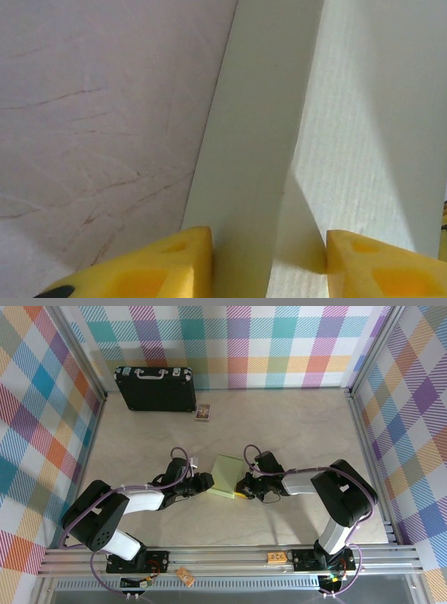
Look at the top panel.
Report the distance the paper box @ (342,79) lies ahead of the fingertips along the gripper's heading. 25mm from the fingertips.
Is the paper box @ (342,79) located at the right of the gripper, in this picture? Yes
